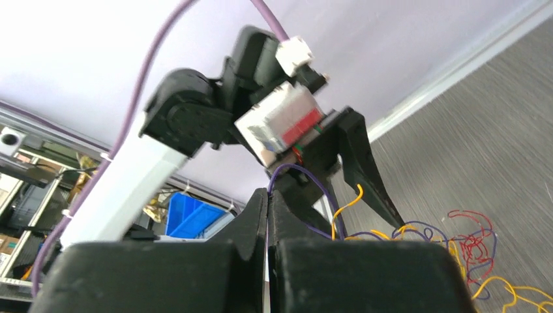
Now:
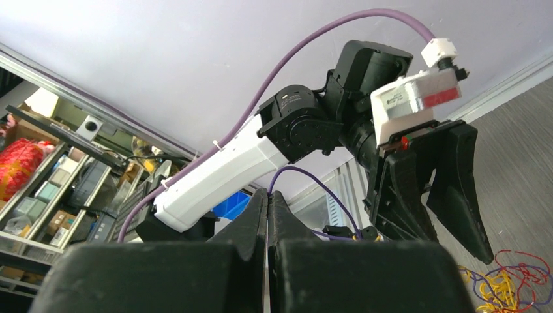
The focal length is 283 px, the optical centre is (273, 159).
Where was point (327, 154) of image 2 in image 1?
moved
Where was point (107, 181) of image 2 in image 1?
[56, 197]
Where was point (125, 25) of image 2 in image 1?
[38, 23]
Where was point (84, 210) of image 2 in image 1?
[29, 231]
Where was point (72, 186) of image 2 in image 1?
[11, 206]
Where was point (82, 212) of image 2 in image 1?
[26, 234]
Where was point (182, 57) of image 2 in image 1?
[112, 57]
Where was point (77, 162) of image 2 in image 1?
[17, 178]
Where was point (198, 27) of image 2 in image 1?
[126, 25]
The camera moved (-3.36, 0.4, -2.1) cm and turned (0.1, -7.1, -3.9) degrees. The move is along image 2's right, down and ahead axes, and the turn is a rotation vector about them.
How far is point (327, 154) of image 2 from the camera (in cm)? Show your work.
Same point in image 1: it moved, so can't triangulate
Estimated depth ≈ 32.2 cm
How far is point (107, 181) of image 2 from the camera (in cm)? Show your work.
Same point in image 1: (56, 197)
Lens distortion: small
With the camera's turn undone = (56, 197) rotated by (-0.1, 7.1, 3.9) degrees = (105, 182)
Disparity in x = 105 − 107 = -2 px, too small to triangulate
Estimated depth ≈ 375.8 cm
